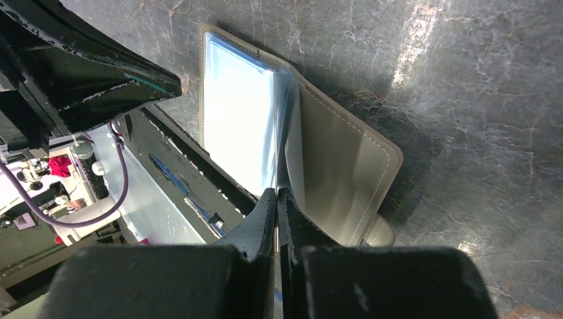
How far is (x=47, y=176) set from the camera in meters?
1.211

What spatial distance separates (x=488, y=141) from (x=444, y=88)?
0.079 feet

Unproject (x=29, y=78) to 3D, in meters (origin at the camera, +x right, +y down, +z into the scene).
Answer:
(-0.132, -0.043, 0.149)

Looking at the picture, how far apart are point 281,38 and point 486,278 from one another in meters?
0.147

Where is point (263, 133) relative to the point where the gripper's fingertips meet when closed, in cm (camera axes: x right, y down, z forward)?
(-0.9, -3.3, 2.4)

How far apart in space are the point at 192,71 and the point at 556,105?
0.735 ft

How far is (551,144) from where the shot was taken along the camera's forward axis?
0.291 ft

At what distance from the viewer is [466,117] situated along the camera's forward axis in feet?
0.337

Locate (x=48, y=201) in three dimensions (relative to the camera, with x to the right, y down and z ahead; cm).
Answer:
(-100.1, 17.7, 122.5)

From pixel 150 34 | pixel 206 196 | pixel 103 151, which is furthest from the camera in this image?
pixel 103 151

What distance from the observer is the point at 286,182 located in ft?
0.527

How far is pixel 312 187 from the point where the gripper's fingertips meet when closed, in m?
0.030

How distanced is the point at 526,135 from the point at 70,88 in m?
0.230

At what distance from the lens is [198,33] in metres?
0.209

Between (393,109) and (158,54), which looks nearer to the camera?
(393,109)

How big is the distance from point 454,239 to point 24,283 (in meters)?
6.856

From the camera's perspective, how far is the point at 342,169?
150 mm

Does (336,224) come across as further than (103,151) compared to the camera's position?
No

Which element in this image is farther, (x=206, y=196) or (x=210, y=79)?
(x=206, y=196)

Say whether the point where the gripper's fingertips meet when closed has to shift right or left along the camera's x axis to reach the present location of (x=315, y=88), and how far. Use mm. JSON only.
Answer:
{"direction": "right", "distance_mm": 19}

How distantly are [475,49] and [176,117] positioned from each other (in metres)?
0.267

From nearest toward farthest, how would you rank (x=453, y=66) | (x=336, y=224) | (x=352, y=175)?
(x=453, y=66) < (x=352, y=175) < (x=336, y=224)

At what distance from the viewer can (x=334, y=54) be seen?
0.133 m

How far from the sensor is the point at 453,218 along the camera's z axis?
0.120 metres

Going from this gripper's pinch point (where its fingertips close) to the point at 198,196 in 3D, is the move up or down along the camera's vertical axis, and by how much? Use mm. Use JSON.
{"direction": "down", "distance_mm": 24}

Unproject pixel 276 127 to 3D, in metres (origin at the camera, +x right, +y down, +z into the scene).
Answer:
(-0.002, -0.019, 0.159)

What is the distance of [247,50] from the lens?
173mm
